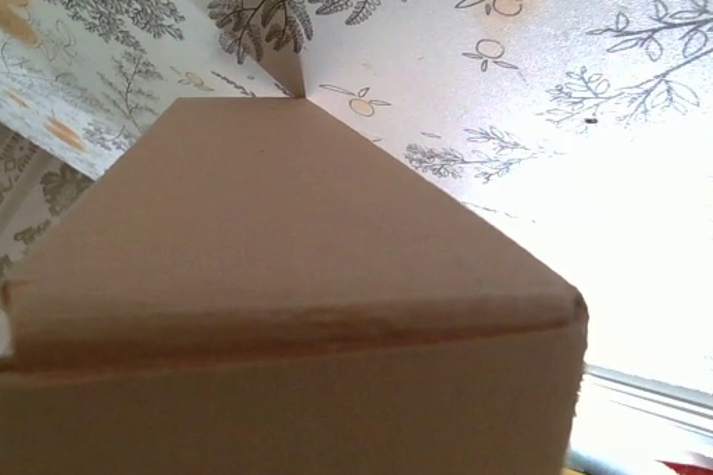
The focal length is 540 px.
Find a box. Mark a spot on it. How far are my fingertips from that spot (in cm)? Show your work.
Where the fingertips would meet: at (293, 453), depth ≈ 9.3 cm
Box: at (287, 368), depth ≈ 4.4 cm
Ahead = object depth - fingertip depth = 4.4 - 9.3 = -4.9 cm
Right of the fingertips ≈ -0.1 cm
Down from the fingertips ≈ -2.6 cm
Distance = √(ahead² + right² + down²) = √((-4.9)² + (-0.1)² + (-2.6)²) = 5.5 cm
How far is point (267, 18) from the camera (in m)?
0.141
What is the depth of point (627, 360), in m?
0.245
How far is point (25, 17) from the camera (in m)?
0.233
